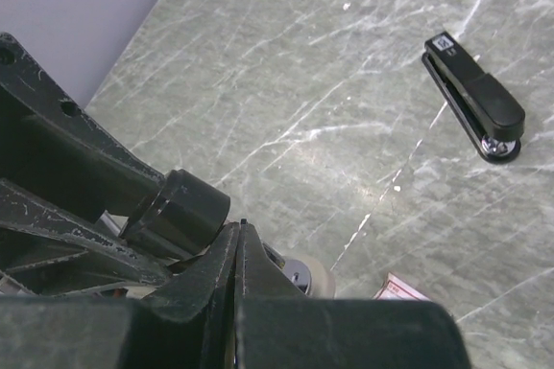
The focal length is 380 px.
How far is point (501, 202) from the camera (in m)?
0.368
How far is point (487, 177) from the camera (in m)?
0.379
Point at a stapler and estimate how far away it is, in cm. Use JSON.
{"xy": [491, 116], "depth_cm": 33.1}
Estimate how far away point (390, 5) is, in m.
0.472
